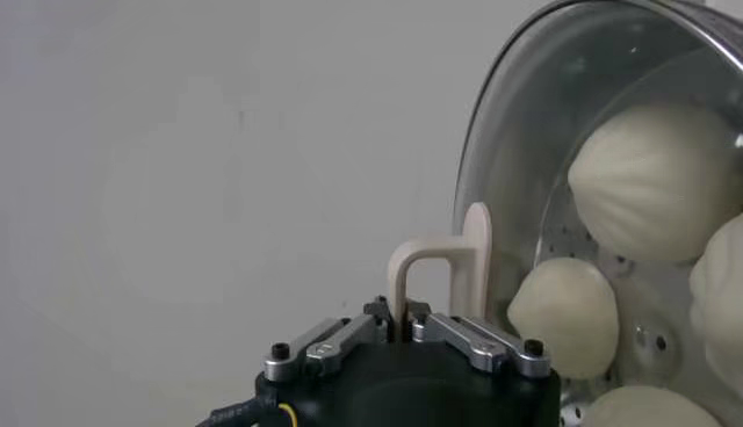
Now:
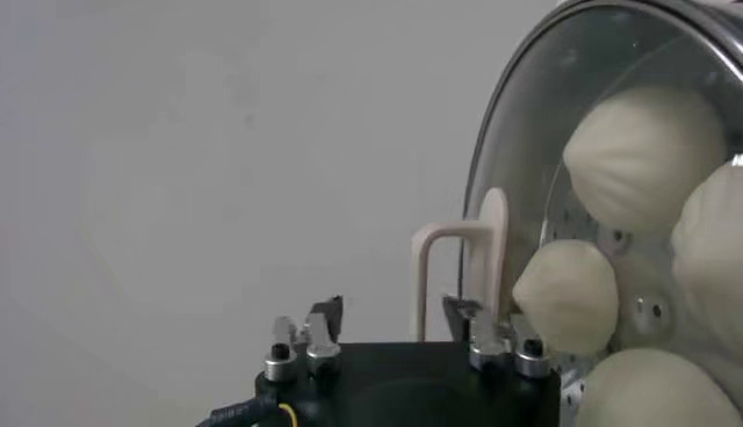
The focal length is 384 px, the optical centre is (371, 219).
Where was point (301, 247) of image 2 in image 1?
[291, 247]
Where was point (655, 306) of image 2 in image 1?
[659, 338]
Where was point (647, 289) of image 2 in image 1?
[650, 318]
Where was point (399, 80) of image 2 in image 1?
[398, 77]
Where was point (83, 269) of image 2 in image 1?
[65, 264]
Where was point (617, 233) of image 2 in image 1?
[620, 257]
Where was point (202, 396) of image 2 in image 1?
[187, 395]
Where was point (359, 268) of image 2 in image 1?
[350, 270]
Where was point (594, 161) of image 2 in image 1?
[602, 185]
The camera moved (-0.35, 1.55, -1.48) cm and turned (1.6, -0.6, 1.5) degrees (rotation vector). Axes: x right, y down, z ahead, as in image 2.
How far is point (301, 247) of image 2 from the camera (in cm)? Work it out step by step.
Same point in image 1: (291, 247)
Lens distortion: small
Corrected for the turn = (291, 247) rotated by (-1.6, 0.6, -1.5) degrees = (296, 260)
Parallax in y = 260 − 247 = 13 px
Pixels from centre = 260 − 219 = 41 px
Depth = (focal length × move down − pixels from centre × move ahead) / parallax = (384 × 1.55 − 41 × (-1.48)) / 13 = (595.2 − (-60.68)) / 13 = 655.88 / 13 = 50.5 cm
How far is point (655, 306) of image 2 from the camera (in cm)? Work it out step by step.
Same point in image 1: (659, 338)
Lens distortion: small
Corrected for the turn = (659, 338) rotated by (-1.6, 0.6, -1.5) degrees = (671, 343)
Parallax in y = 343 − 306 = 37 px
Pixels from centre = 343 − 219 = 124 px
Depth = (focal length × move down − pixels from centre × move ahead) / parallax = (384 × 1.55 − 124 × (-1.48)) / 37 = (595.2 − (-183.52)) / 37 = 778.72 / 37 = 21.0 cm
